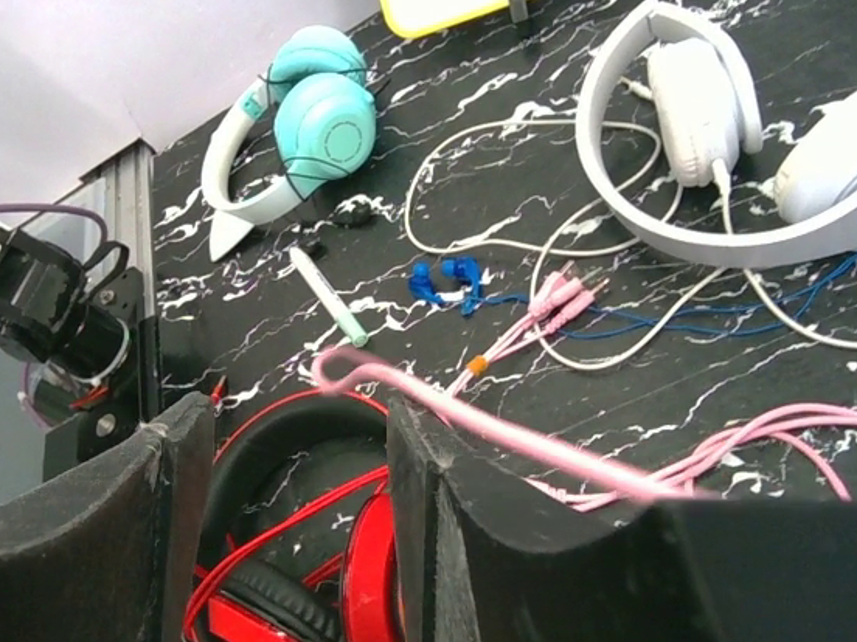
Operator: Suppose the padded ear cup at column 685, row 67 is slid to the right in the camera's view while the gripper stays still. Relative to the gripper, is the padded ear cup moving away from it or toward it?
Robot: Away from it
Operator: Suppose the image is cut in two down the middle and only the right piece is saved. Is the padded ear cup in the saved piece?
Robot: Yes
